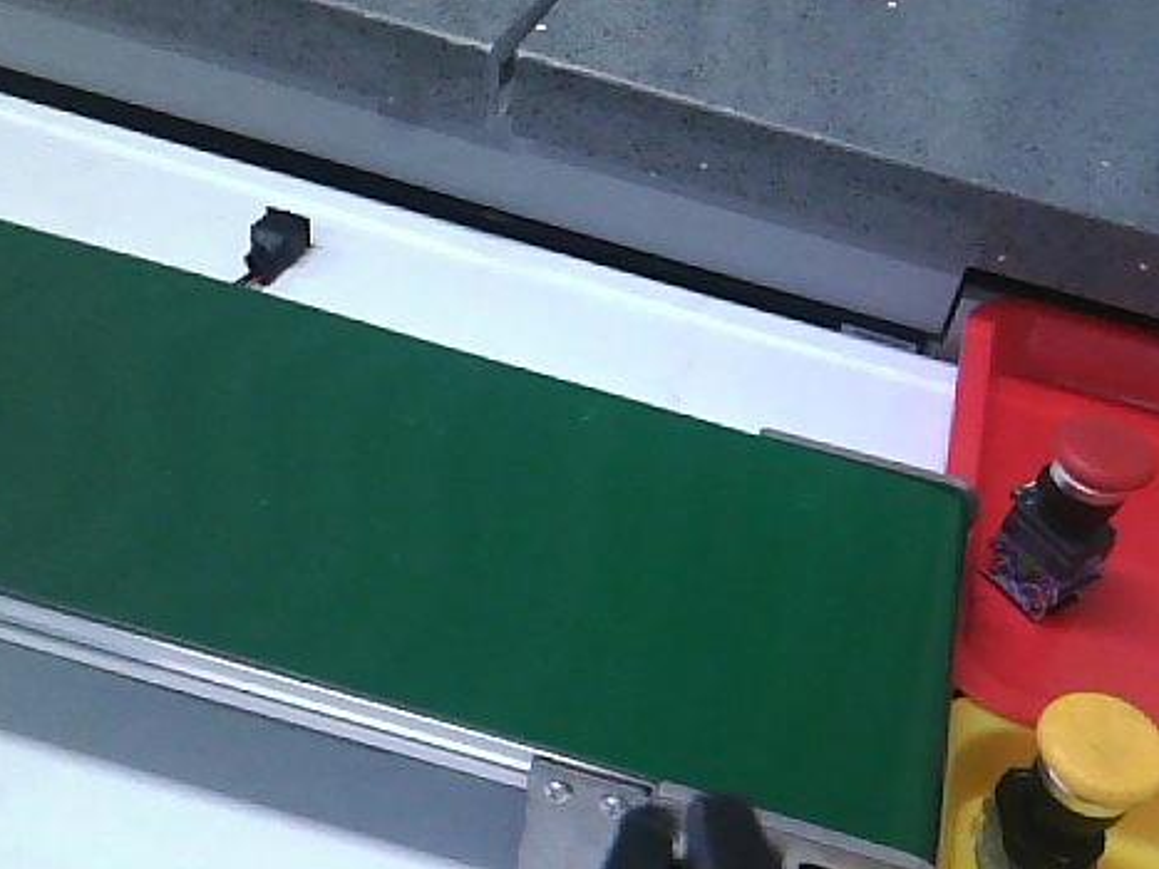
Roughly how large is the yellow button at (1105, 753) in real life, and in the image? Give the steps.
True span ≈ 3.6 cm
Edges: (1078, 694), (1131, 807)
Span in pixels = √((1131 - 1078)² + (807 - 694)²) = 125 px
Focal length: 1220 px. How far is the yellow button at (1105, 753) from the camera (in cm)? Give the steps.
Distance from the camera = focal length × true span / span in pixels = 1220 × 3.6 / 125 = 35.1 cm
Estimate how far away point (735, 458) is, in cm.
41.4
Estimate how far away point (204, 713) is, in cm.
39.5
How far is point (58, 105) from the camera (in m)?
0.622
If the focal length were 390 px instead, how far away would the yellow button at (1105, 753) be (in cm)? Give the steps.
Distance from the camera = focal length × true span / span in pixels = 390 × 3.6 / 125 = 11.2 cm
